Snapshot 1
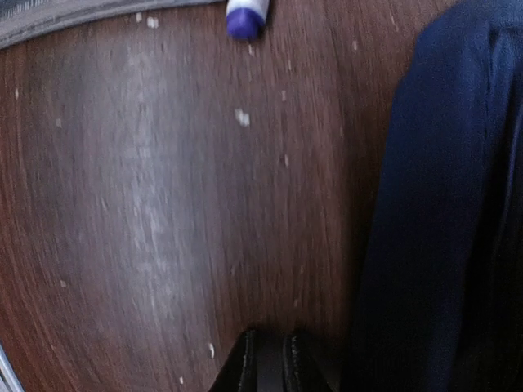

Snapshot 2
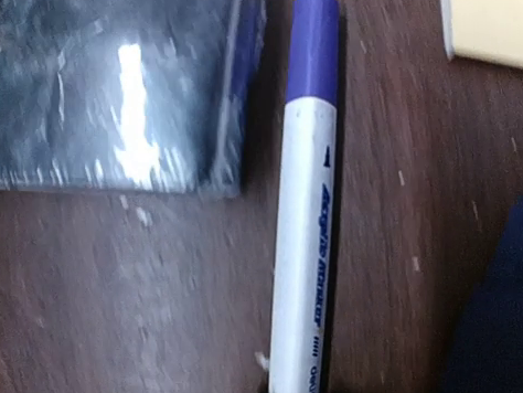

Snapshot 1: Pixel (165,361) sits 0.094 m from the camera.
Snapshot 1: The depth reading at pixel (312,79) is 0.086 m.
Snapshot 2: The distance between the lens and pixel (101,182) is 0.076 m.
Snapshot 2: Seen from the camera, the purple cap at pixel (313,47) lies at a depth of 0.084 m.
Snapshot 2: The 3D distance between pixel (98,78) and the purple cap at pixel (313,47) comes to 0.051 m.
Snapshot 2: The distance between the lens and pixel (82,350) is 0.098 m.
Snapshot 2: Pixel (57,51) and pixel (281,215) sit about 0.069 m from each other.
